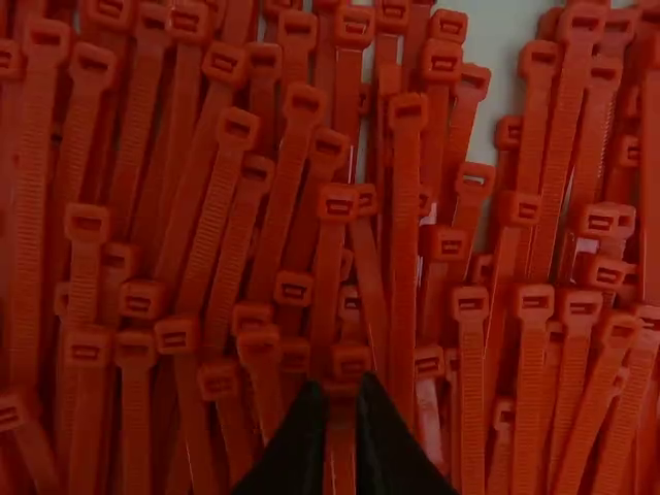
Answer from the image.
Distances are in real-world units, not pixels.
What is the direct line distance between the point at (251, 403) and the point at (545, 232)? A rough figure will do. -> 9 cm
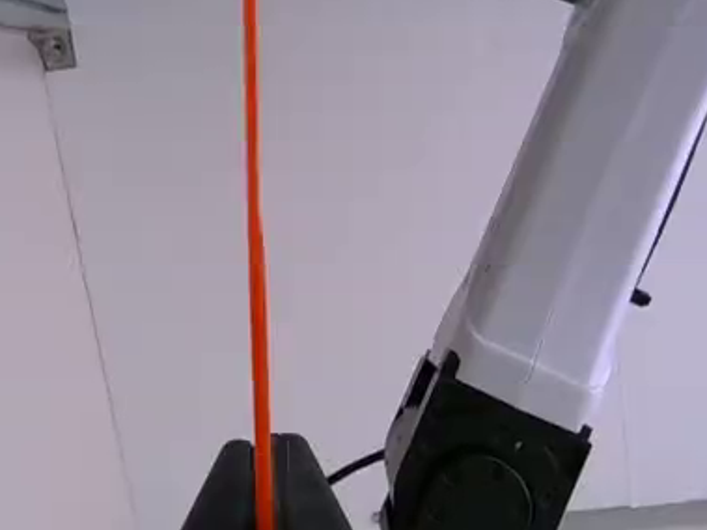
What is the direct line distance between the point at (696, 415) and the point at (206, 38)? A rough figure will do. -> 71 cm
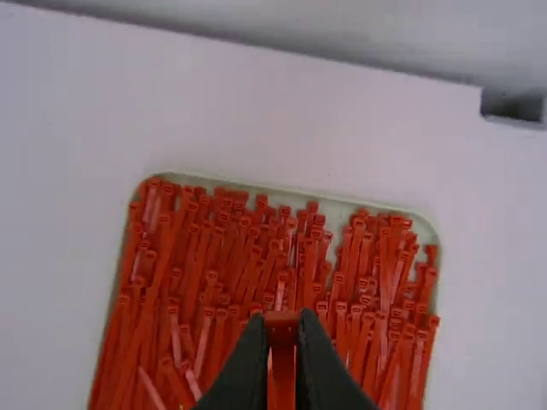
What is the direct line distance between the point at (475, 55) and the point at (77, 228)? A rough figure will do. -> 37 cm
